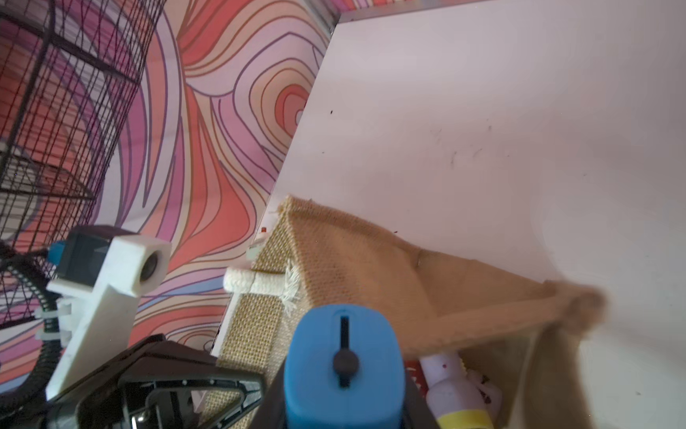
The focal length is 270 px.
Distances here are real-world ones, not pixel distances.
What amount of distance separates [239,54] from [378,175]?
0.310 metres

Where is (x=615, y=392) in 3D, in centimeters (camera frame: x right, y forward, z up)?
(22.4, 21.7, -13.6)

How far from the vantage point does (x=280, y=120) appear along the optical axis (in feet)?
1.821

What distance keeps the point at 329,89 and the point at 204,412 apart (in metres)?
0.480

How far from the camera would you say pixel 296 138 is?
52.3cm

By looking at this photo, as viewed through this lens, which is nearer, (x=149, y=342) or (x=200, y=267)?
(x=149, y=342)

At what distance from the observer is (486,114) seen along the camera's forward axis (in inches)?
13.14

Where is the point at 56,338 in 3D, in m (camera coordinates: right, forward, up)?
(-0.176, 0.161, -0.071)

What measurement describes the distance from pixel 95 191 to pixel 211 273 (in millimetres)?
239

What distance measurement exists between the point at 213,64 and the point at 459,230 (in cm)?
44.0

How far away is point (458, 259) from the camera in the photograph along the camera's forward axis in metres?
0.307

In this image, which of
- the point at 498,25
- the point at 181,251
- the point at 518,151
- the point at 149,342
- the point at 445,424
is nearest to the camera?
the point at 445,424

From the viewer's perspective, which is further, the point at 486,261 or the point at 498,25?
the point at 498,25

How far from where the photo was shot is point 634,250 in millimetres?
232

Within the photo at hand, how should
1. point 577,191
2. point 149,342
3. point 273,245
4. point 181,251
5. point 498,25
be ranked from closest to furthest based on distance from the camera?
point 273,245 → point 149,342 → point 577,191 → point 498,25 → point 181,251

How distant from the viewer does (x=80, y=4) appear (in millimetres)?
303

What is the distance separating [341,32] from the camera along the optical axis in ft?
1.733

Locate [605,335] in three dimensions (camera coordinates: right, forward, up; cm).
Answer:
(22.6, 22.9, -9.7)

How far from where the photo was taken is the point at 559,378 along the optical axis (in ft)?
0.772

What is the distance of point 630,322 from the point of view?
223 millimetres

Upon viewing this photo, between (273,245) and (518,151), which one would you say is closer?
(273,245)

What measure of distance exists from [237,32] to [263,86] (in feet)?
0.286

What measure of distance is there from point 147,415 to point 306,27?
0.592 m
